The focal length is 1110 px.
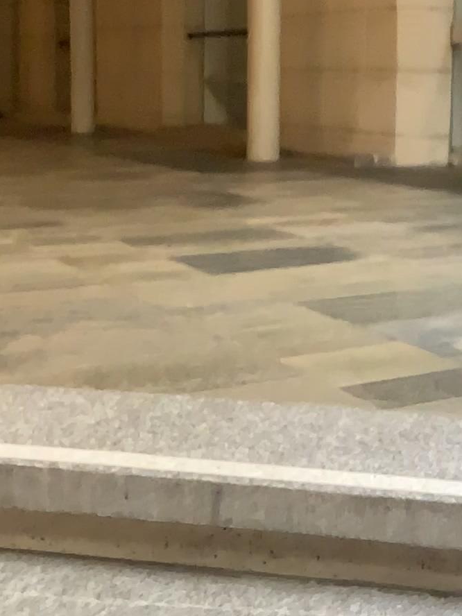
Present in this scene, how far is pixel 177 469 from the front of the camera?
1.61 metres

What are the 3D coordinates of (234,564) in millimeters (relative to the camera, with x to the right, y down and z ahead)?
(6, 357, 1624)

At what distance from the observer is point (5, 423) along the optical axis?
1.78 metres

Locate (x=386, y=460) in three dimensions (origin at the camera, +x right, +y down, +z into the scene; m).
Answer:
(0.22, 0.22, 1.63)

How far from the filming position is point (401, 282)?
2.90m

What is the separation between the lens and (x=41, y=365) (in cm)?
212

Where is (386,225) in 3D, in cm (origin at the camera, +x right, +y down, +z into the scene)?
(54, -29, 387)

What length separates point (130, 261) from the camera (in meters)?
3.19

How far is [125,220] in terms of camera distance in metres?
3.98

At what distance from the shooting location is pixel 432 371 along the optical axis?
2.08 meters

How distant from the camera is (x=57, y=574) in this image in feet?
5.28

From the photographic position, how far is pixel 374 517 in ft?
5.03
